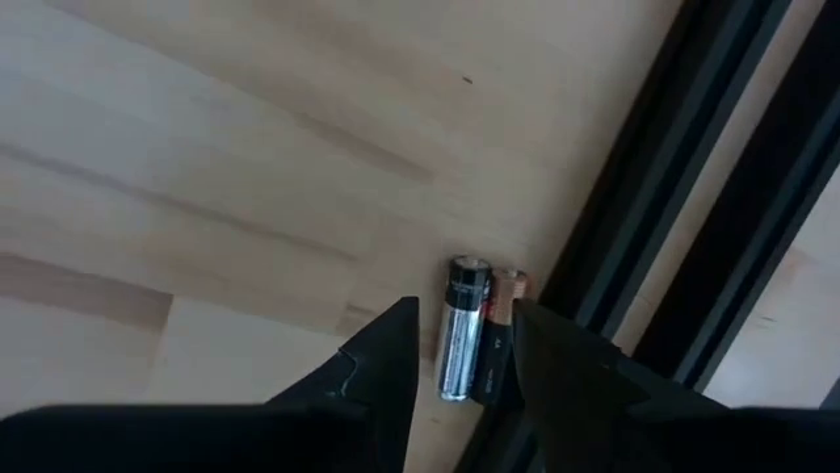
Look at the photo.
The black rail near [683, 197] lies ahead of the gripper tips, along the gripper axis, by 0.044 m.
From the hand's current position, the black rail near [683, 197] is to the right.
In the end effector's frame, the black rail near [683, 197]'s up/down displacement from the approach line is 0.019 m up.
